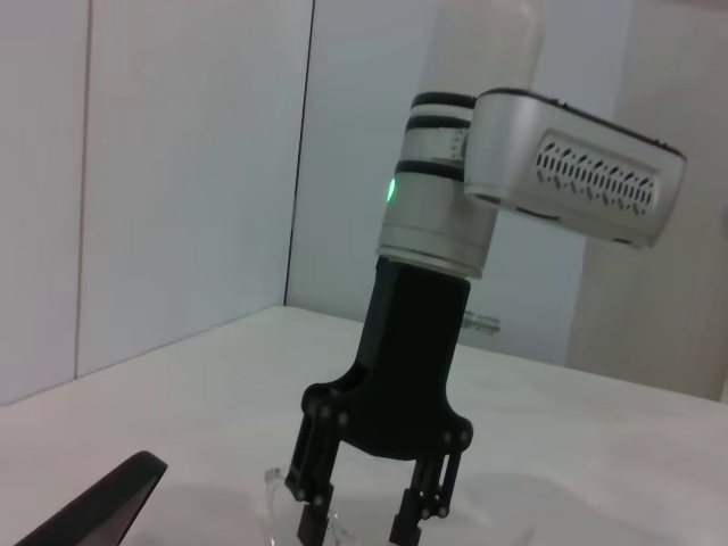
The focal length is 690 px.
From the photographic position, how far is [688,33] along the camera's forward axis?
4.172ft

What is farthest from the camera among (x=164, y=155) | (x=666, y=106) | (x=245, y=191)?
(x=666, y=106)

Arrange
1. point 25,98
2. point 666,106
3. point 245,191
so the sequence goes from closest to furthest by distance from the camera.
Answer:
point 25,98 → point 245,191 → point 666,106

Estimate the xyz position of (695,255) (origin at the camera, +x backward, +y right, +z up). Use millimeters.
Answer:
(-1314, 637, 40)

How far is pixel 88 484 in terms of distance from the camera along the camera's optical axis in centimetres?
46.2

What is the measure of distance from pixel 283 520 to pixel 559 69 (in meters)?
0.631

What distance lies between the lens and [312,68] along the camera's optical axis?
0.901m

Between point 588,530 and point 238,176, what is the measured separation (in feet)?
1.715

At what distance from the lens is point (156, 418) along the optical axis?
0.573 m

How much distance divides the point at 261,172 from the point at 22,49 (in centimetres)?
37.4

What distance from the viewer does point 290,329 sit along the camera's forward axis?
2.852 ft

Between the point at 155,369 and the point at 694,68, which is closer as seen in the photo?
the point at 155,369

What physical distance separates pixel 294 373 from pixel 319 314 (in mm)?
240

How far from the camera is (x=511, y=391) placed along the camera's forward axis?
747 millimetres

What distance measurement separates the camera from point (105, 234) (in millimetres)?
611

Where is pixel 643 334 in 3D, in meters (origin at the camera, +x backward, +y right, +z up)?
(-1.282, 0.526, -0.108)

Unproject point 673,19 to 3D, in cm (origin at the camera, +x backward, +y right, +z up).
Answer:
(-125.8, 57.1, 46.2)

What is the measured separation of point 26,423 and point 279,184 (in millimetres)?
457

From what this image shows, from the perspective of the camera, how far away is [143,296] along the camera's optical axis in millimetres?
679

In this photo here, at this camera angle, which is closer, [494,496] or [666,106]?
[494,496]

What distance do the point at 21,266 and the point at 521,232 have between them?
589 millimetres

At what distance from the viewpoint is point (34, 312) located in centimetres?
55.2

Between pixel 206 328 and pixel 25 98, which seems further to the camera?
pixel 206 328
